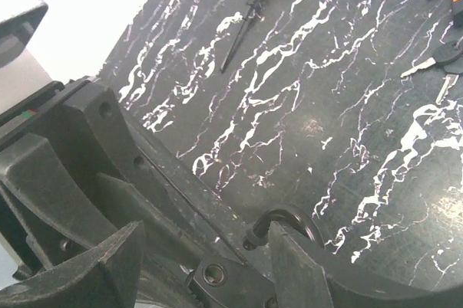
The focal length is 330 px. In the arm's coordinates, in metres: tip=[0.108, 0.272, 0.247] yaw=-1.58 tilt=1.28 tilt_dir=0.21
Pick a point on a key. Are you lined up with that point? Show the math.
Key: at (461, 65)
Where the gripper would land if lowered straight down: (336, 266)
Offset right in the picture ≈ 0.139 m
Offset up in the picture ≈ 0.174 m
Picture right, in the arm's axes = (cos(yaw), sin(yaw)) = (cos(-1.58), sin(-1.58)) = (-0.009, -1.000)
Picture up, in the arm's axes = (-sin(yaw), cos(yaw)) = (1.000, -0.009)
Move = offset right × picture right + offset up × picture up = 0.139 × (-0.009, -1.000) + 0.174 × (1.000, -0.009) = (0.173, -0.141) m
New position = tip + move = (0.108, 0.272) + (0.173, -0.141) = (0.281, 0.131) m
Distance to move = √(0.173² + (-0.141)²) = 0.223 m
Lined up (within 0.02 m)? 0.223 ≥ 0.02, so no
